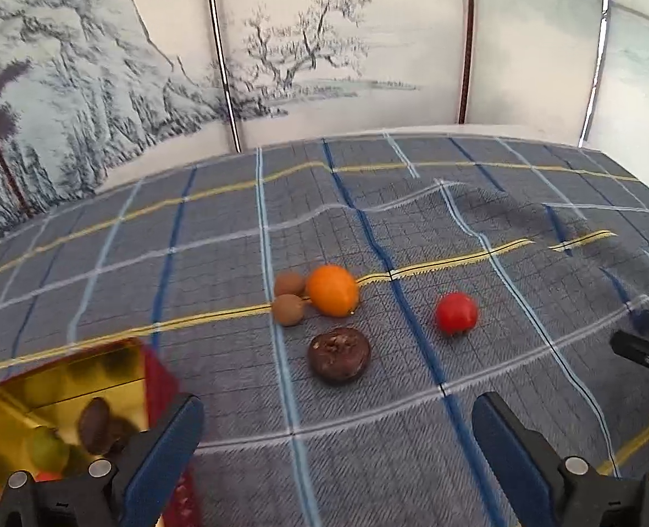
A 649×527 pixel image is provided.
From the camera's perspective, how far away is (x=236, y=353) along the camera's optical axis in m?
0.24

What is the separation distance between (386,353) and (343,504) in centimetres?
10.9

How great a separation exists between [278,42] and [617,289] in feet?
2.08

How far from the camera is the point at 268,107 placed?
61.0 cm

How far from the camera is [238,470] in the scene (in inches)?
6.91

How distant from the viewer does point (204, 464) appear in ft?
0.58

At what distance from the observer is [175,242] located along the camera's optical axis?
356 millimetres

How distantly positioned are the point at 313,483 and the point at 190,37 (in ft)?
2.18

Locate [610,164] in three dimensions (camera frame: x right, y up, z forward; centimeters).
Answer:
(58.6, 23.0, 49.7)

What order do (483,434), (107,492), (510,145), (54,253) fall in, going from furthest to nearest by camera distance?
(510,145), (54,253), (483,434), (107,492)

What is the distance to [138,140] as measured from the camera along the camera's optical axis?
1.839ft

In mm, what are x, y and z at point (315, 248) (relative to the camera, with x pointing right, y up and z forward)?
(-8, 14, 321)

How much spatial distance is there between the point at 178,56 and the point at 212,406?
0.59m

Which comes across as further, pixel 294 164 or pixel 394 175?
pixel 294 164

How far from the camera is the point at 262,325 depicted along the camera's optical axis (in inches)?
10.26

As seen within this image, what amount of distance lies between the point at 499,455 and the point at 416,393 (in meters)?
0.14

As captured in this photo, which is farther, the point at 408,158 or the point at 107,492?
the point at 408,158

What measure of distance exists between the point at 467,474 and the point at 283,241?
10.31 inches

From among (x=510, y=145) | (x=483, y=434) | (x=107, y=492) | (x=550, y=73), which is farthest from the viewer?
(x=550, y=73)

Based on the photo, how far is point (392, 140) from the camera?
1.694 ft

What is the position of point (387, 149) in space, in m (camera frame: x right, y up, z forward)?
(0.094, 0.175, 0.489)

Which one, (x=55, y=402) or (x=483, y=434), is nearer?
(x=483, y=434)

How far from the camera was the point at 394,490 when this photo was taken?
0.16m
